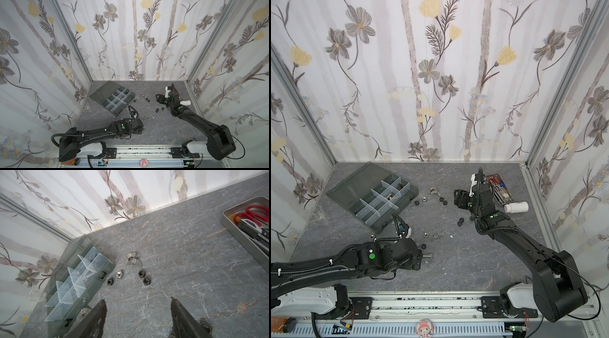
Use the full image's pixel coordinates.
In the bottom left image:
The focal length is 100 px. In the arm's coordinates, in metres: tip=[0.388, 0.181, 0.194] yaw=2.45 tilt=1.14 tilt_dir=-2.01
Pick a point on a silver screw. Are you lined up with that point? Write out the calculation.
Silver screw: at (89, 275)
Where the gripper would land if it went straight down: (173, 314)
Error right in the picture: about -0.296 m
Error up in the picture: about 0.133 m
Picture right, in the arm's axes = (cos(yaw), sin(yaw)) = (cos(2.45), sin(2.45)) = (-0.770, 0.638)
Picture up, in the arm's axes = (-sin(yaw), cos(yaw)) = (-0.638, -0.770)
Move = error right * picture right + error up * picture up = -0.296 * (-0.770, 0.638) + 0.133 * (-0.638, -0.770) = (0.143, -0.291) m
New position = tip + move = (0.388, 0.181) + (0.143, -0.291) = (0.531, -0.110) m
Distance to move = sqrt(0.143^2 + (-0.291)^2) = 0.324 m
Lined up (within 0.02 m)? 0.324 >= 0.02, so no
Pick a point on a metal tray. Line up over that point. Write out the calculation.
Metal tray: at (227, 219)
Where the gripper would land if it went straight down: (173, 314)
Error right in the picture: about 0.180 m
Error up in the picture: about 0.188 m
Picture right, in the arm's axes = (cos(yaw), sin(yaw)) = (cos(2.45), sin(2.45)) = (-0.770, 0.638)
Picture up, in the arm's axes = (-sin(yaw), cos(yaw)) = (-0.638, -0.770)
Move = error right * picture right + error up * picture up = 0.180 * (-0.770, 0.638) + 0.188 * (-0.638, -0.770) = (-0.259, -0.030) m
New position = tip + move = (0.388, 0.181) + (-0.259, -0.030) = (0.129, 0.151) m
Distance to move = sqrt((-0.259)^2 + (-0.030)^2) = 0.261 m
Lined up to begin with (within 0.02 m)? 0.261 >= 0.02, so no
